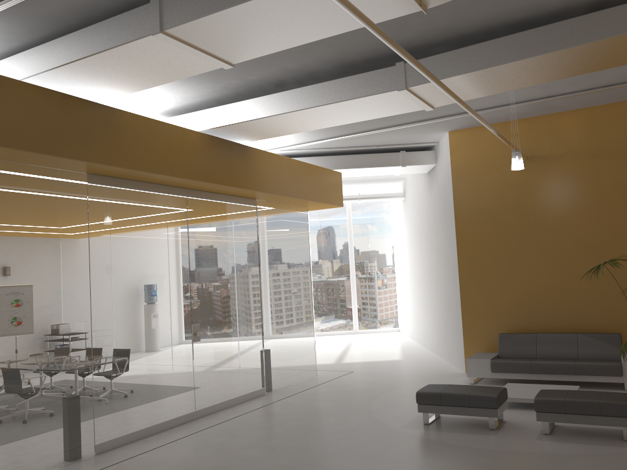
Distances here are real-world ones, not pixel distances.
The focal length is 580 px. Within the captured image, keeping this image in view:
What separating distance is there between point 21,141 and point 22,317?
1.82 metres

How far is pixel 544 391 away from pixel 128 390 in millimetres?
5025

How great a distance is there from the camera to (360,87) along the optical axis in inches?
272

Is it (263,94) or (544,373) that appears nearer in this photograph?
(263,94)

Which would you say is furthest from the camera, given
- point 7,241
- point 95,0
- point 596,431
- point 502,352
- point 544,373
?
point 502,352

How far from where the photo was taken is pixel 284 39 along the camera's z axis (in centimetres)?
534

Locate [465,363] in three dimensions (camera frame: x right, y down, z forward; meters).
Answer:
(2.79, 2.36, 10.51)

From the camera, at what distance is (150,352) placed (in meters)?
7.50

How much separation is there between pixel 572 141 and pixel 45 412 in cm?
882

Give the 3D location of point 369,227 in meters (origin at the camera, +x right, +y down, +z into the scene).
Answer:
(1.83, -0.23, 18.80)

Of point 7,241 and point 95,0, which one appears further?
point 7,241

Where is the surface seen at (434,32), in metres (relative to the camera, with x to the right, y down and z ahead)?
(1.32, -2.22, 6.30)

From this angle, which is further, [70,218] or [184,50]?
[70,218]

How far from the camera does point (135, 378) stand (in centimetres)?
725

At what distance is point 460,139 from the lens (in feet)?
35.1

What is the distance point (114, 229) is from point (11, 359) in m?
1.95

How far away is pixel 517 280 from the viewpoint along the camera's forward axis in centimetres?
1010

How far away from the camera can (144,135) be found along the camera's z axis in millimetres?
7045

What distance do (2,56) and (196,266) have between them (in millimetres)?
3592

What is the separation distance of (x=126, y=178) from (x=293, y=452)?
392 centimetres

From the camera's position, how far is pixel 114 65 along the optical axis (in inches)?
226

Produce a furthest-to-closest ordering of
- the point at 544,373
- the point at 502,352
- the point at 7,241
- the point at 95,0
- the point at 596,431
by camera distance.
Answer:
the point at 502,352 > the point at 544,373 > the point at 596,431 > the point at 7,241 > the point at 95,0

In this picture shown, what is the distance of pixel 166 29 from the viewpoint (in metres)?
5.00
